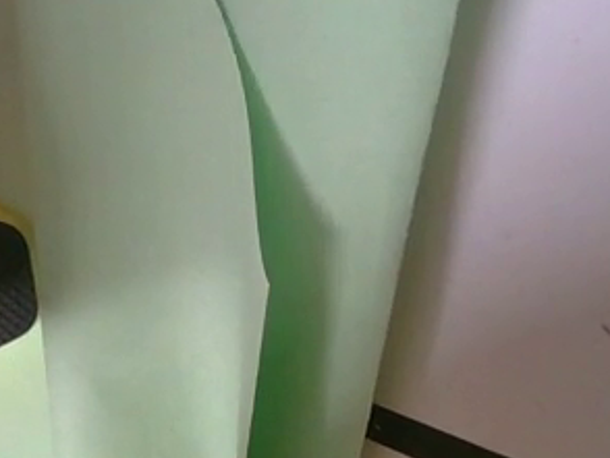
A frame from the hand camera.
how far is point (270, 86) from point (507, 419) in real life
1. 9.5 centimetres
2. 4.3 centimetres
2.
Along the viewing direction, how far away is point (198, 268)?
1. 10.0 centimetres
2. 15.3 centimetres
3. 6.5 centimetres
1.
Find the distance between point (426, 401) and point (351, 216). (in centimetres)
2.1 centimetres
Are the camera and point (507, 419) separated by more than 20 centimetres?
1. No
2. Yes
1.
Which is closer to the camera if you compare point (210, 63) and point (586, 326)?
1. point (210, 63)
2. point (586, 326)
2.
How far does the camera sit from point (351, 216)?
1. 6.2 centimetres
2. 8.8 centimetres
2.
Checking: how far is point (270, 86) from my camera right now?
1. 19.6 centimetres
2. 9.3 centimetres
2.
What's the length of the vector from point (210, 63) to point (586, 326)?
1. 2.5 centimetres
2. 5.1 centimetres
3. 10.5 centimetres
4. 1.2 centimetres
2.
